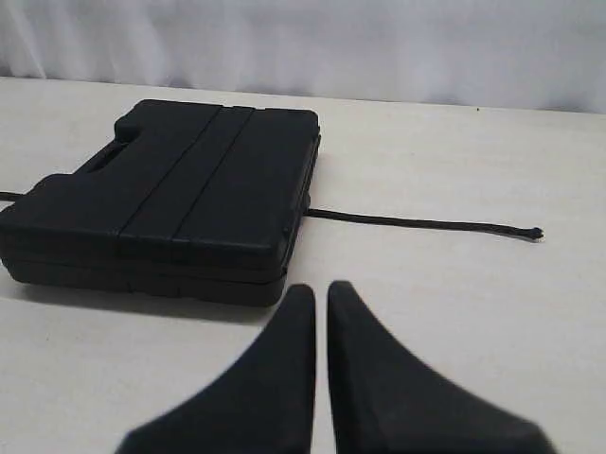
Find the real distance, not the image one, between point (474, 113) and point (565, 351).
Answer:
around 40.5 cm
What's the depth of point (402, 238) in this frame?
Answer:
around 41.6 cm
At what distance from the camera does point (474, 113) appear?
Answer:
around 64.9 cm
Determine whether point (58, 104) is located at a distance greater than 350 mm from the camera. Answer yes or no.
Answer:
yes
